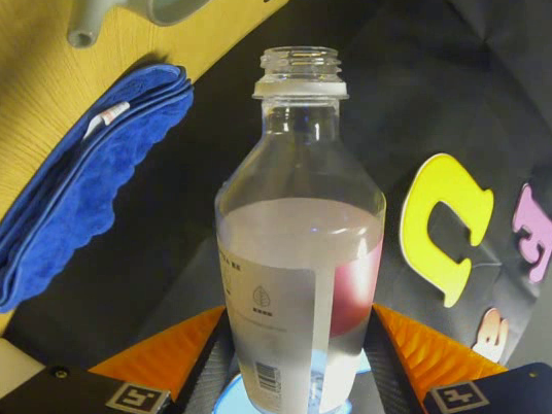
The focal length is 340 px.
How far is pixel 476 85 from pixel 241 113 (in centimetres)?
51.8

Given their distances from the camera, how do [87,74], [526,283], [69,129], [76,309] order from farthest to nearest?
[526,283]
[76,309]
[69,129]
[87,74]

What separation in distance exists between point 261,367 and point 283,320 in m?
0.035

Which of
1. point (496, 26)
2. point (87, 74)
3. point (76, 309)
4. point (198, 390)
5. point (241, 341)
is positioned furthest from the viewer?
point (496, 26)

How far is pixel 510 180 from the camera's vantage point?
0.677m

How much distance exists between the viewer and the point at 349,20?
1.708 ft

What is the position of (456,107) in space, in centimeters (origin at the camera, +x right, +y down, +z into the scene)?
(38.7, -23.2, 59.3)

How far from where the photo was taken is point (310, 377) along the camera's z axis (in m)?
0.109

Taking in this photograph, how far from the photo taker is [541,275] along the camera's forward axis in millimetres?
790

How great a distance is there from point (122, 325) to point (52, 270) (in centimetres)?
17.1

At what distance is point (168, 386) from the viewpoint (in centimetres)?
8.1

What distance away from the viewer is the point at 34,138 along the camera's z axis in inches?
7.36

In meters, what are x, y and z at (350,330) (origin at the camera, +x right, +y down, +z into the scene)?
(0.025, 0.049, 0.105)

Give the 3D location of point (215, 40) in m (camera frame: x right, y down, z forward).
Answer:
(-0.090, -0.266, 0.408)

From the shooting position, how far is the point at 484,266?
2.320 ft

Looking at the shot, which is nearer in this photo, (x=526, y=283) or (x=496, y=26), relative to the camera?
(x=496, y=26)

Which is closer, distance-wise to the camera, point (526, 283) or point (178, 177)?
point (178, 177)

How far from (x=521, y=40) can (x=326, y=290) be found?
845 mm

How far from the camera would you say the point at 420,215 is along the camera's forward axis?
0.627m

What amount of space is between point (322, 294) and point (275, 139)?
0.054 meters

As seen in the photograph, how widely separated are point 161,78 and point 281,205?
264 mm

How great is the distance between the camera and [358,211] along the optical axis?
9.2 centimetres

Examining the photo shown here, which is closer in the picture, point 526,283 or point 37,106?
point 37,106
